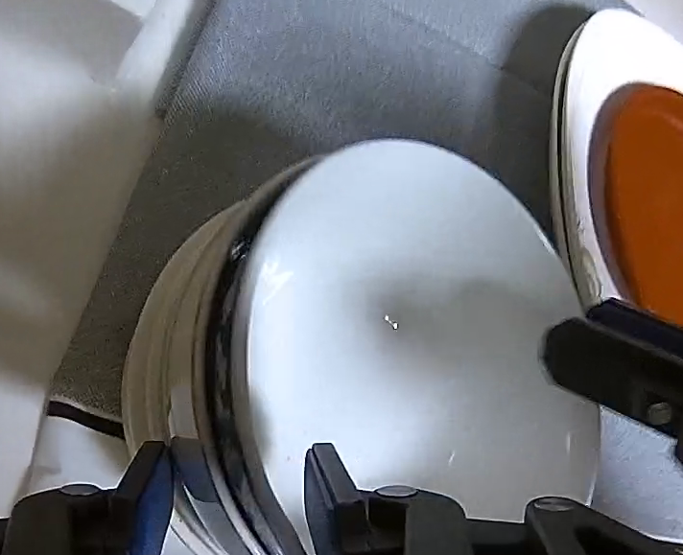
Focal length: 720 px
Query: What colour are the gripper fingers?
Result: Black
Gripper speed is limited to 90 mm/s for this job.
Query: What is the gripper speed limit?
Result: 90 mm/s
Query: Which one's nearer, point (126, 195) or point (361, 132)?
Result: point (126, 195)
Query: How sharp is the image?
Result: The image is somewhat soft and grainy, but the main objects are clear.
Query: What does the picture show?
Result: Black gripper fingers are near a stack of dishes with a white one on top, with another stack holding an orange item at the right, on grey fabric.
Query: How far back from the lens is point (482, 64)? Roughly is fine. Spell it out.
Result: thirty-two centimetres
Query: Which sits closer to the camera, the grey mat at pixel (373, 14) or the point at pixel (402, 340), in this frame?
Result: the point at pixel (402, 340)
